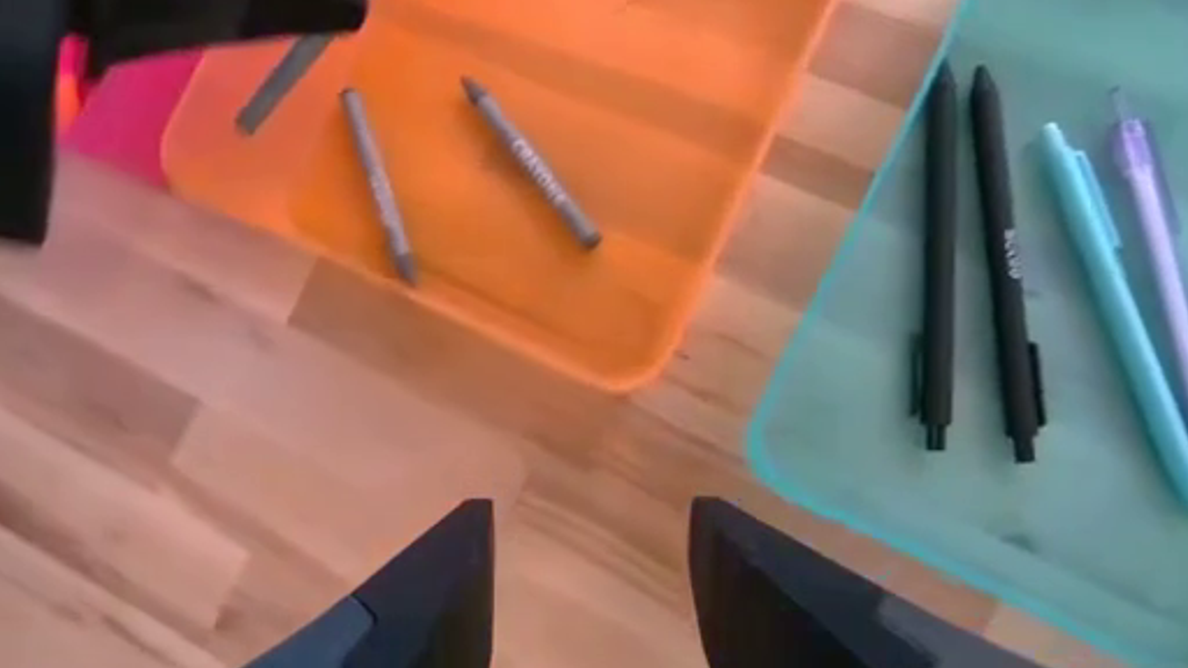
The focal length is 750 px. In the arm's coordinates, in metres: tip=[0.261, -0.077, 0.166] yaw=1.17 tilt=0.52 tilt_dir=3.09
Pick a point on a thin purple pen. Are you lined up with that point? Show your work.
Thin purple pen: at (1135, 151)
Where the gripper would land: (647, 507)
Gap right in the picture ≈ 0.175 m
Gap up in the picture ≈ 0.128 m
Picture right, in the arm's axes = (cos(yaw), sin(yaw)) = (cos(1.17), sin(1.17)) = (0.390, 0.921)
Picture up, in the arm's axes = (-sin(yaw), cos(yaw)) = (-0.921, 0.390)
Move = gap right * picture right + gap up * picture up = 0.175 * (0.390, 0.921) + 0.128 * (-0.921, 0.390) = (-0.050, 0.211) m
New position = tip + move = (0.261, -0.077) + (-0.050, 0.211) = (0.211, 0.134) m
Length of the move = sqrt((-0.050)^2 + 0.211^2) = 0.217 m
Lined up (within 0.02 m)? 0.217 >= 0.02, so no
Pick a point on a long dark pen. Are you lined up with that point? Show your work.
Long dark pen: at (1017, 356)
Where the gripper would land: (647, 507)
Gap right in the picture ≈ 0.130 m
Gap up in the picture ≈ 0.055 m
Picture right, in the arm's axes = (cos(yaw), sin(yaw)) = (cos(1.17), sin(1.17)) = (0.390, 0.921)
Picture up, in the arm's axes = (-sin(yaw), cos(yaw)) = (-0.921, 0.390)
Move = gap right * picture right + gap up * picture up = 0.130 * (0.390, 0.921) + 0.055 * (-0.921, 0.390) = (0.000, 0.141) m
New position = tip + move = (0.261, -0.077) + (0.000, 0.141) = (0.261, 0.064) m
Length of the move = sqrt(0.000^2 + 0.141^2) = 0.141 m
Lined up (within 0.02 m)? 0.141 >= 0.02, so no
